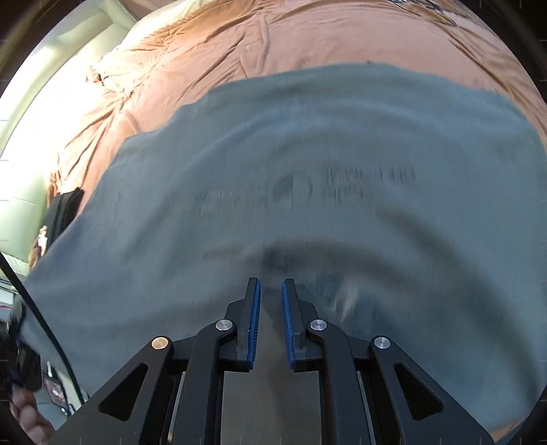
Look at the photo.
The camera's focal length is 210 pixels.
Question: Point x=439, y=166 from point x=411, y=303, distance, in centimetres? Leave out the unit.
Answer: 11

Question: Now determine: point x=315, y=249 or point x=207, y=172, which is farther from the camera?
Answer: point x=207, y=172

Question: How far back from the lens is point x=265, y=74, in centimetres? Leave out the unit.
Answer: 26

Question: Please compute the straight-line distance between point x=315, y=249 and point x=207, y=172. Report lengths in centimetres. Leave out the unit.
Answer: 12

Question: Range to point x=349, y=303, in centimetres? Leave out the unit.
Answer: 13

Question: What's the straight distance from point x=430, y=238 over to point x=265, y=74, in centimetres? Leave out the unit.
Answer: 30

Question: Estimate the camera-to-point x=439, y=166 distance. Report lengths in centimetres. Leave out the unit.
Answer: 13

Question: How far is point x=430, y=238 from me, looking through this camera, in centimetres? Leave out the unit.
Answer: 12

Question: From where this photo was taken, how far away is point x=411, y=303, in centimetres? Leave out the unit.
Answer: 11

